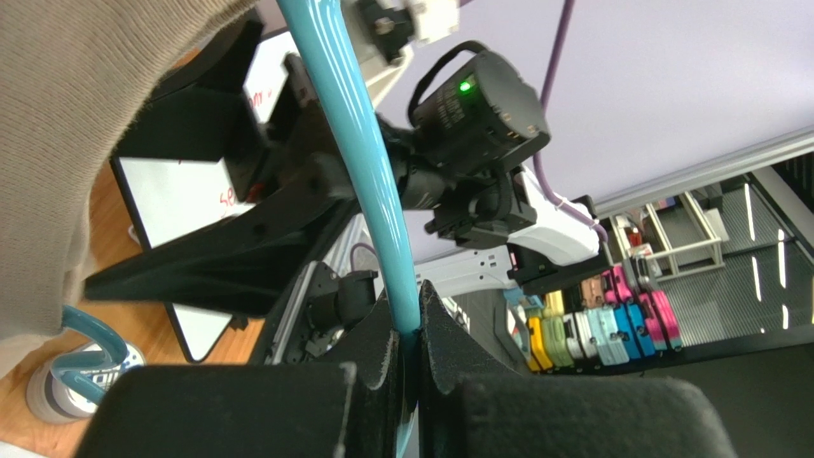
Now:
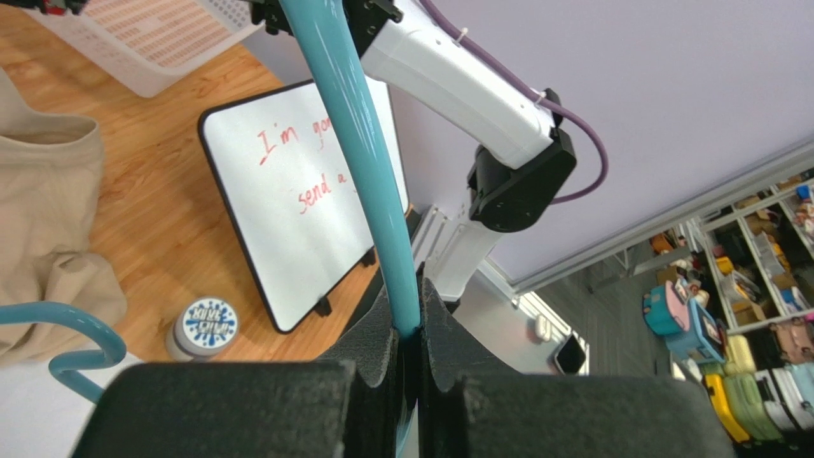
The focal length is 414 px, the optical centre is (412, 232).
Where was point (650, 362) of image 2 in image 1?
[491, 310]
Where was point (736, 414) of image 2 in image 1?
[546, 348]
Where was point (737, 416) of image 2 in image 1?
[547, 350]
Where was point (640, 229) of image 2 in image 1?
hidden
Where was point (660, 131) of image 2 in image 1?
[574, 148]
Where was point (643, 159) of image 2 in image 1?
[554, 169]
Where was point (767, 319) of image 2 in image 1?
hidden
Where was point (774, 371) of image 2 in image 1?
[576, 314]
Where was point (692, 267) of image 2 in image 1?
hidden
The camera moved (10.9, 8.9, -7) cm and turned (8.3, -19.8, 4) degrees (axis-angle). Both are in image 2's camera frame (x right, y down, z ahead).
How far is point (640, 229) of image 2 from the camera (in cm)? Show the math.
Same point in image 1: hidden, so can't triangulate
Estimated depth ~ 80.3 cm
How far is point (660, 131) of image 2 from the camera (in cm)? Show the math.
Same point in image 1: (574, 148)
Lens distortion: small
Corrected for the turn = (574, 148) rotated by (-8.3, 19.8, -4) degrees = (761, 179)
Shift in x = 761 - 660 = 101 px
Pixels from centre = 761 - 412 = 349 px
Depth = (focal length * move right - pixels from centre * move ahead) / shift = (414 * 10.9 - 349 * (-7)) / 101 = (4512.6 - (-2443)) / 101 = 6955.6 / 101 = 68.9 cm
